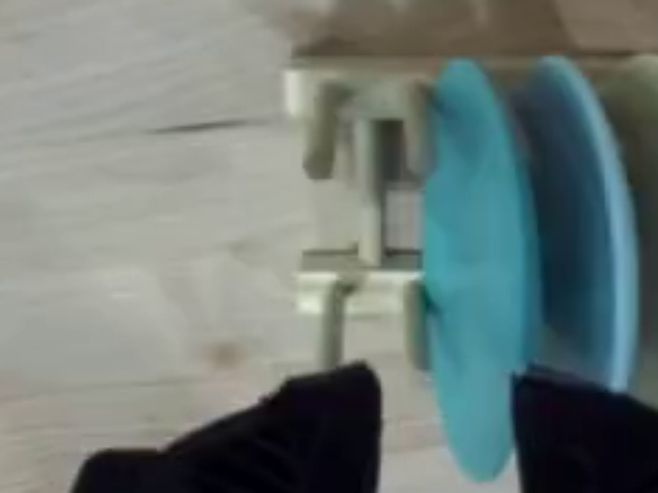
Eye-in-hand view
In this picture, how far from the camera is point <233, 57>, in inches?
12.8

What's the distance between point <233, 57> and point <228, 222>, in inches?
2.2

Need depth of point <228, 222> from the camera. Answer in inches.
13.8

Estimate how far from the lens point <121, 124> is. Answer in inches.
13.3

